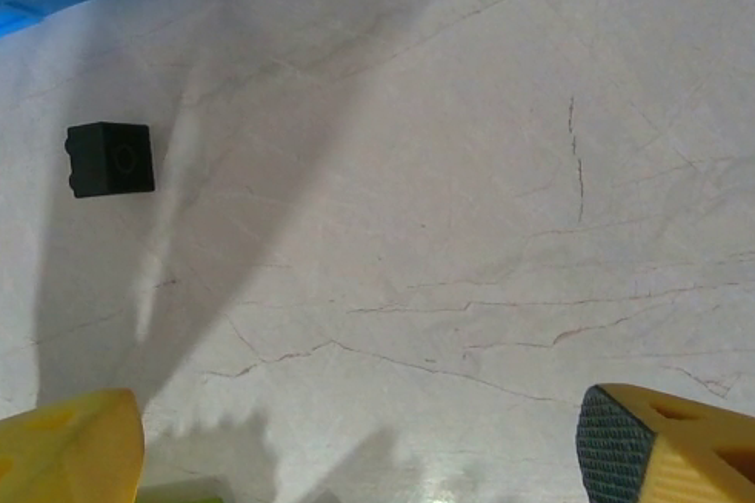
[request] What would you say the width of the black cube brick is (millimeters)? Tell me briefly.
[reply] For the black cube brick, the width is 35 mm.
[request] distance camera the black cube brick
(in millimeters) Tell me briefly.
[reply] In camera coordinates, the black cube brick has a depth of 261 mm.
